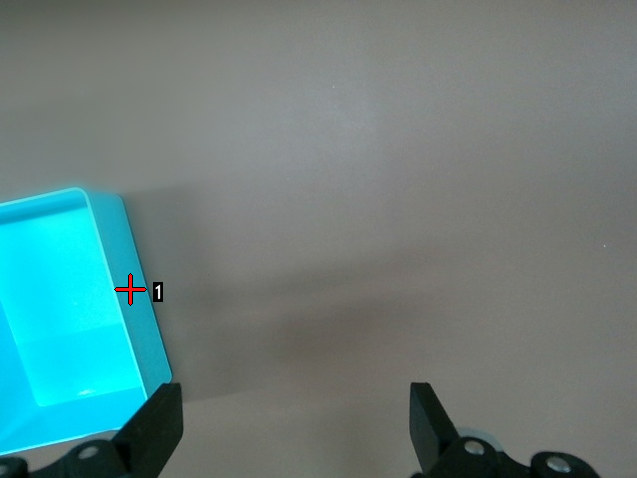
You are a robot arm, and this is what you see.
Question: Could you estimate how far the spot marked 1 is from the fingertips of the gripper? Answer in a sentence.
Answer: The spot marked 1 lies roughly 44.4 centimeters from the fingertips.

